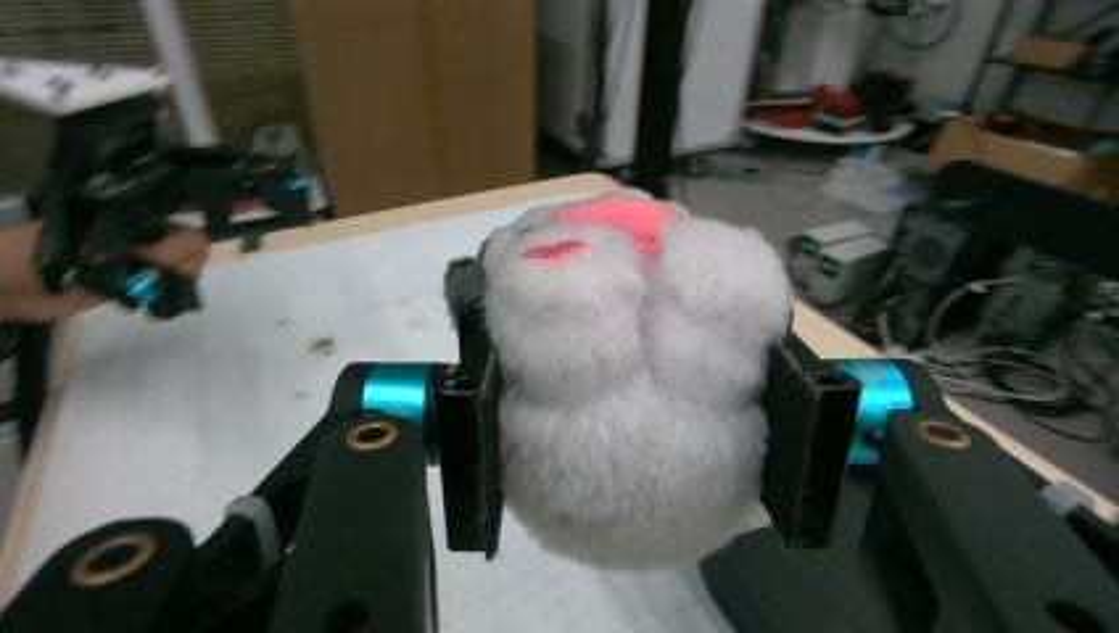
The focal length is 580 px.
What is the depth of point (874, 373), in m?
0.083
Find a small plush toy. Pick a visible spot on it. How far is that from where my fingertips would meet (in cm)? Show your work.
Where the fingertips would meet: pixel (605, 349), depth ≈ 11.2 cm
Small plush toy: pixel (639, 296), depth ≈ 8.3 cm
Ahead = object depth − fingertip depth = 8.3 − 11.2 = -2.9 cm
Right of the fingertips ≈ 0.3 cm
Down from the fingertips ≈ -0.9 cm
Straight-line distance = √(ahead² + right² + down²) = √((-2.9)² + 0.3² + (-0.9)²) = 3.1 cm
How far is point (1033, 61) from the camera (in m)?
2.345
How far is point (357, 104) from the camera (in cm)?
177.5
